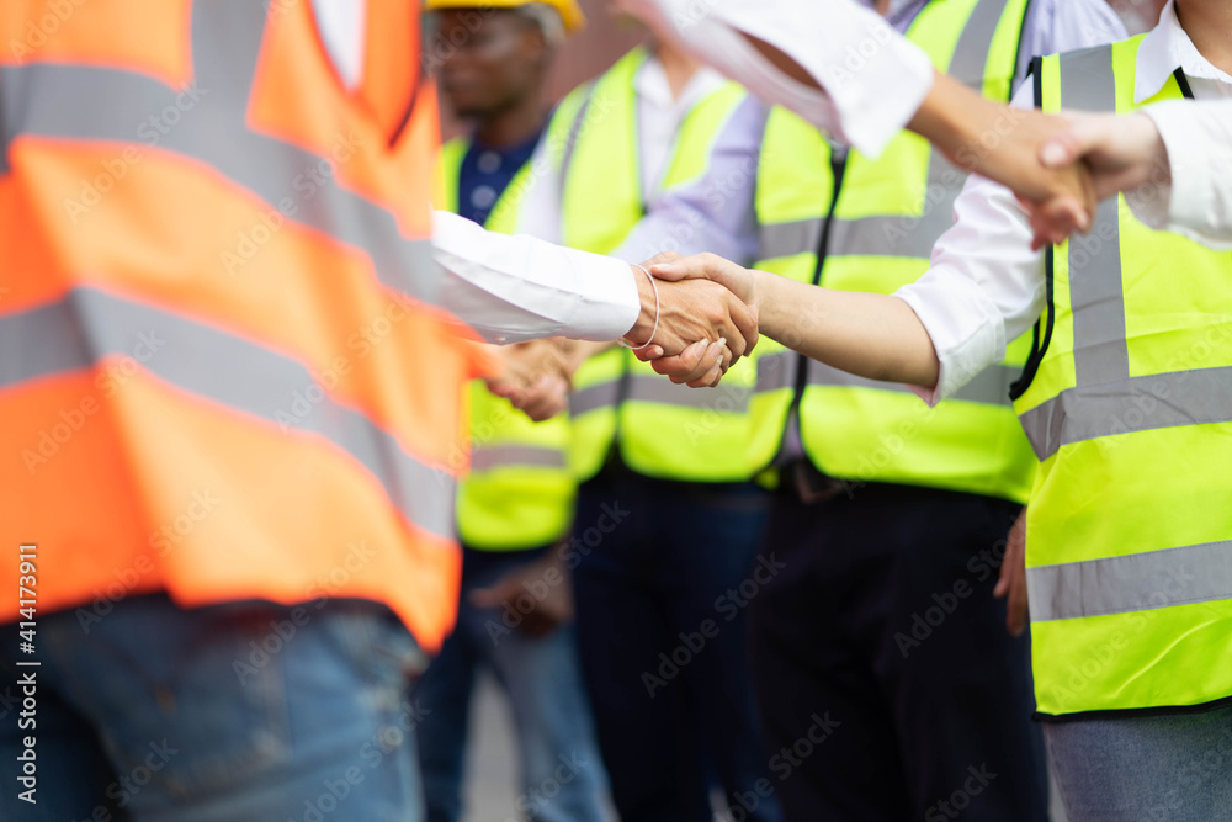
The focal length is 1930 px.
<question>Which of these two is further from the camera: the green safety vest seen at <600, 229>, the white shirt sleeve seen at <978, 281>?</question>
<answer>The green safety vest.</answer>
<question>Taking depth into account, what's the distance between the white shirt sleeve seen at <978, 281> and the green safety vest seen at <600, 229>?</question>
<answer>904 mm.</answer>
